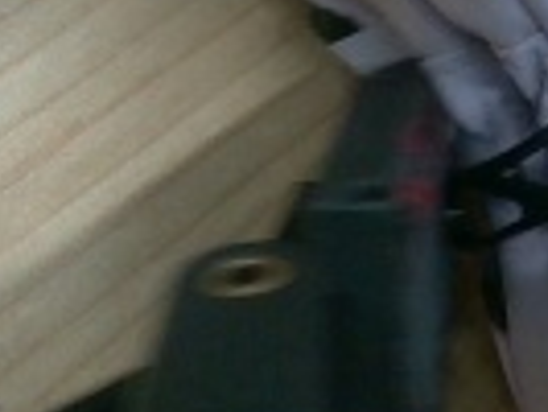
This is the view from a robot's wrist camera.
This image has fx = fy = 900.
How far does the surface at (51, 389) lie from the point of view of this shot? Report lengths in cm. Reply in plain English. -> That's 10.5 centimetres.
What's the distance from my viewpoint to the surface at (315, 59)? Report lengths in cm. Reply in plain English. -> Roughly 10.8 centimetres from the viewpoint.
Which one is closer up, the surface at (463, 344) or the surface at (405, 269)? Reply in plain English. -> That would be the surface at (405, 269).
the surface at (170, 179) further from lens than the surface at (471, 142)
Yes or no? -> Yes
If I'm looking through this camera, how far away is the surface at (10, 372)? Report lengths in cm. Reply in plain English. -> Around 10.5 centimetres.
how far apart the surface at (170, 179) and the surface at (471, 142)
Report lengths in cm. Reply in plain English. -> It's about 3.8 centimetres.
